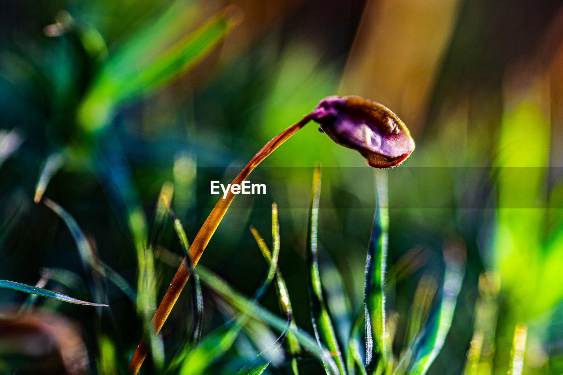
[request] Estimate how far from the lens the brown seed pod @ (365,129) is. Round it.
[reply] about 2 cm
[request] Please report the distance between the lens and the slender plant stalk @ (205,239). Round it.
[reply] about 2 cm
